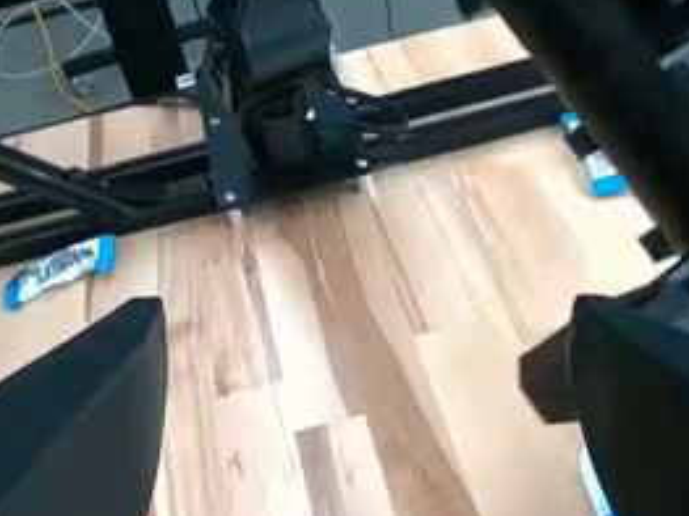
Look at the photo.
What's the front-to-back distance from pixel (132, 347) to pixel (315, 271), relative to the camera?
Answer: Close to 53.2 centimeters.
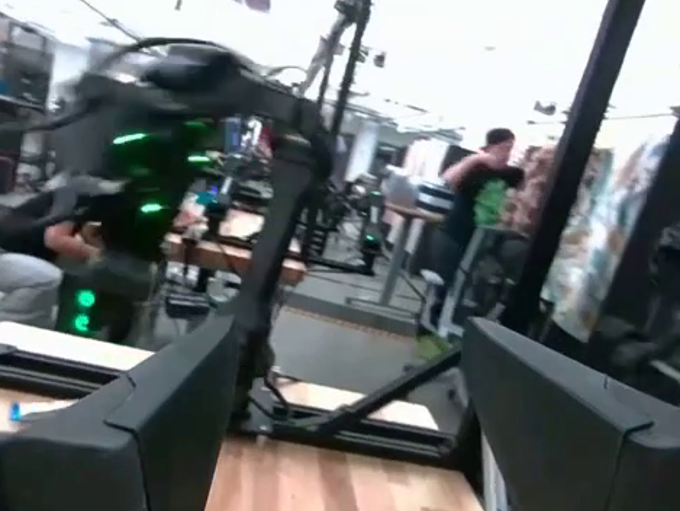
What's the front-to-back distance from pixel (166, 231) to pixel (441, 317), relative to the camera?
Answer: Close to 234.0 centimeters.
